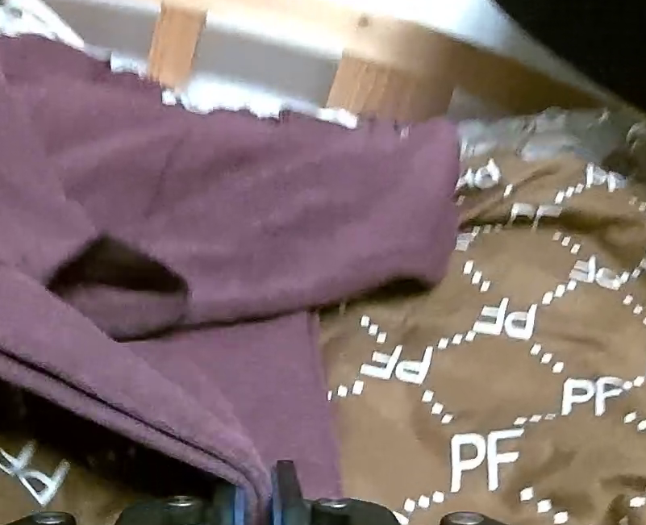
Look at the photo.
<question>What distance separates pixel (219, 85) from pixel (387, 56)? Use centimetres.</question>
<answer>The distance is about 17.8 centimetres.</answer>
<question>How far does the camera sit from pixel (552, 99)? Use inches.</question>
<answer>Close to 23.4 inches.</answer>
